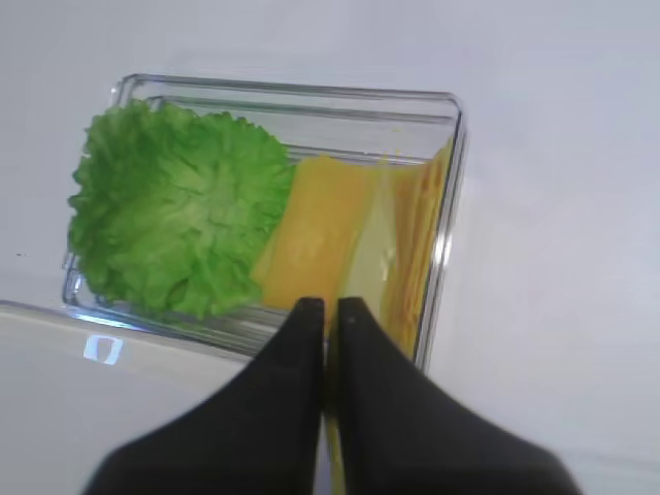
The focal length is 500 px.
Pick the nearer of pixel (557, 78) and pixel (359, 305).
Pixel (359, 305).

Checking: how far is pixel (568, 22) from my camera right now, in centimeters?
28.7 centimeters.

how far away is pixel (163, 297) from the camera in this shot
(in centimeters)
28.3 centimeters.

